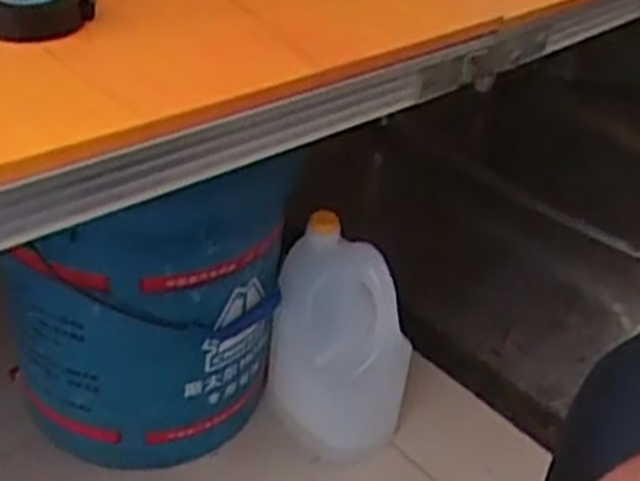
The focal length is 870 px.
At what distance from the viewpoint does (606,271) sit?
1128 mm

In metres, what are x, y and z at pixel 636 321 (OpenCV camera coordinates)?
(0.395, 0.101, 1.109)

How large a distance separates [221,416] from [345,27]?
1.337ft

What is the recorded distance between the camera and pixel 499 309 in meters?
1.126

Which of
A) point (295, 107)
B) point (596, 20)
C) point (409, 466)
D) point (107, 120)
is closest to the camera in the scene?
point (107, 120)

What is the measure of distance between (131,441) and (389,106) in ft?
1.654

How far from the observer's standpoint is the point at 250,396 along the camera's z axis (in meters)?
0.884

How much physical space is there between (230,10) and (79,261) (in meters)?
0.298

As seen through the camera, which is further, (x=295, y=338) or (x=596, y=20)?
(x=295, y=338)

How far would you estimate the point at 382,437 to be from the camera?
89.0 centimetres

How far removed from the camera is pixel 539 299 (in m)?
1.129

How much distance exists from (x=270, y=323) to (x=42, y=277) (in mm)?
239

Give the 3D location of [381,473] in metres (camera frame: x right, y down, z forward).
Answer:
(0.061, 0.234, 0.882)

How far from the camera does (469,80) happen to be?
0.526 m

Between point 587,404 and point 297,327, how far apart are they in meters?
0.422

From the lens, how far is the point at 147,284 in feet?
2.333

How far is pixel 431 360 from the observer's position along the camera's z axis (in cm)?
100.6

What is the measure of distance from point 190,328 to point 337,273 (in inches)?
5.55

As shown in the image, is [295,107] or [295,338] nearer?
[295,107]

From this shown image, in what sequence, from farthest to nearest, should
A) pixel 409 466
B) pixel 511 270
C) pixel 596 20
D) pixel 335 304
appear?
pixel 511 270, pixel 409 466, pixel 335 304, pixel 596 20

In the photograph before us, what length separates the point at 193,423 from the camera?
85.4 cm

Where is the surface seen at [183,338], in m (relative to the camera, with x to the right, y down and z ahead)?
(-0.122, 0.088, 0.770)
